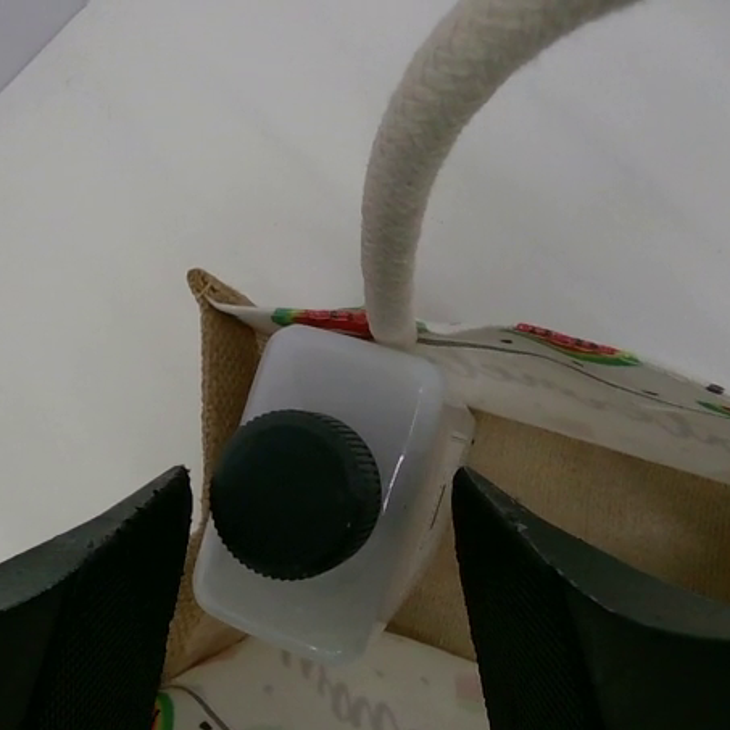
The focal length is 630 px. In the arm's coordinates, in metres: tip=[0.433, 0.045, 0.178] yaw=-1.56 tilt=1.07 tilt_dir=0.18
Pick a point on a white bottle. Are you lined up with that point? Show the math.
White bottle: at (329, 487)
Where the gripper would land if lowered vertically: (319, 477)
Gap right in the picture ≈ 0.009 m
Gap up in the picture ≈ -0.003 m
Picture right, in the arm's axes = (cos(yaw), sin(yaw)) = (cos(-1.56), sin(-1.56)) = (0.011, -1.000)
Picture up, in the arm's axes = (-sin(yaw), cos(yaw)) = (1.000, 0.011)
Move = gap right * picture right + gap up * picture up = 0.009 * (0.011, -1.000) + (-0.003) * (1.000, 0.011) = (-0.003, -0.009) m
Target = tip + move = (0.433, 0.045) + (-0.003, -0.009) = (0.430, 0.036) m
Length of the move = sqrt((-0.003)^2 + (-0.009)^2) = 0.009 m
Lined up (within 0.02 m)? 0.009 < 0.02, so yes
